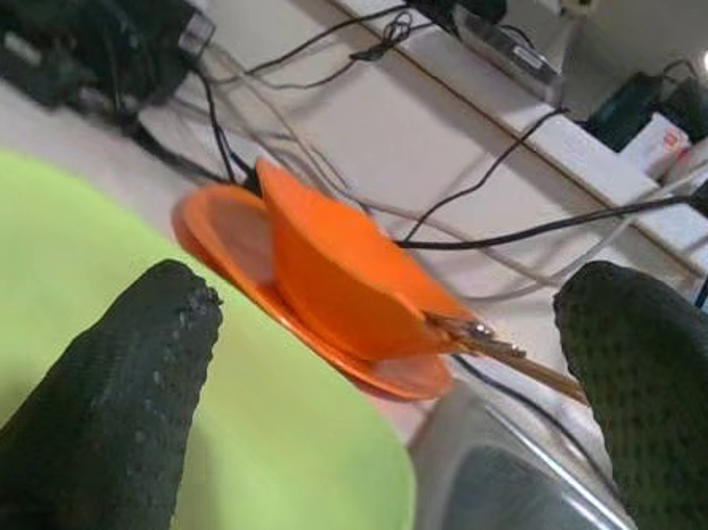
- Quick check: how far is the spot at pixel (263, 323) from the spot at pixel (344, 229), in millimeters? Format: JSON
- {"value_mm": 187}
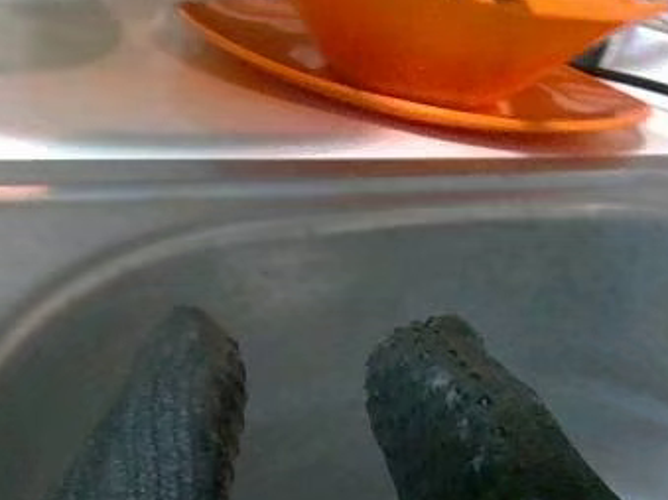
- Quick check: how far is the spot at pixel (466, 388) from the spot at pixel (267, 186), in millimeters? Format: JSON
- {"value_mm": 171}
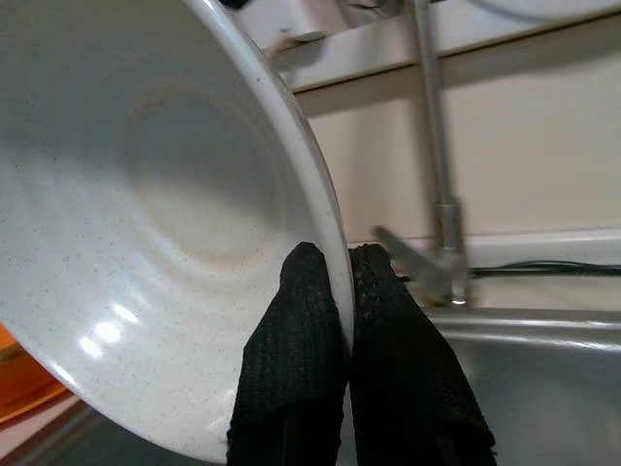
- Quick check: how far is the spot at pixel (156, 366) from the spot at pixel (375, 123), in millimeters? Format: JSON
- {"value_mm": 297}
